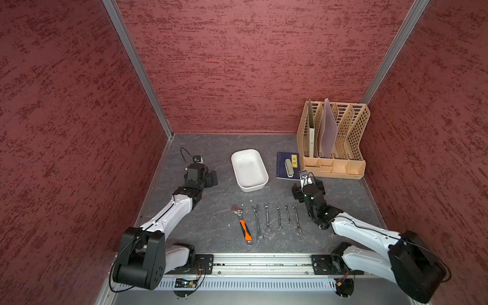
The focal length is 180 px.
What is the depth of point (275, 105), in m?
1.09
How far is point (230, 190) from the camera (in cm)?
97.2
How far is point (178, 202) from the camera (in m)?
0.57
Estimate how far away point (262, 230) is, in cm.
84.6
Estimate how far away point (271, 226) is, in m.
0.86
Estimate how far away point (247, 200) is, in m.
0.94
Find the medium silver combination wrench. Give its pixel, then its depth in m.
(268, 230), 0.842 m
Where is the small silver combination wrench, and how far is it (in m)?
(278, 213), 0.896 m
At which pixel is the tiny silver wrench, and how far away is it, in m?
(289, 220), 0.875 m
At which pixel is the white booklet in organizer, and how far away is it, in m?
(312, 130), 0.856 m
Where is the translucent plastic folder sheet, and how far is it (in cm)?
(329, 136), 101.2 cm
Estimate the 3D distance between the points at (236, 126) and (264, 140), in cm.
20.9
